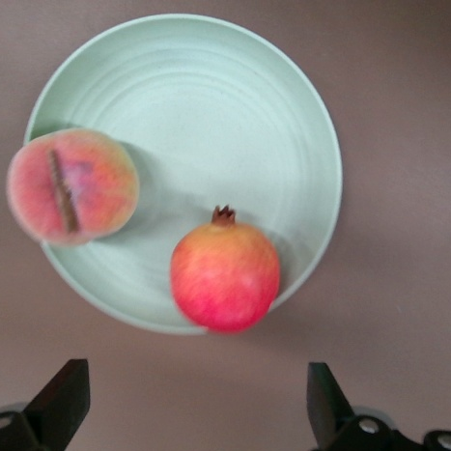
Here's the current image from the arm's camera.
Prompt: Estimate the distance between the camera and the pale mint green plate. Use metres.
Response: That's 0.276 m.

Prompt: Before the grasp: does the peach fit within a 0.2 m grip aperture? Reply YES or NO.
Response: YES

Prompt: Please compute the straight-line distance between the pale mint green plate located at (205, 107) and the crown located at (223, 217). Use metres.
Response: About 0.085 m.

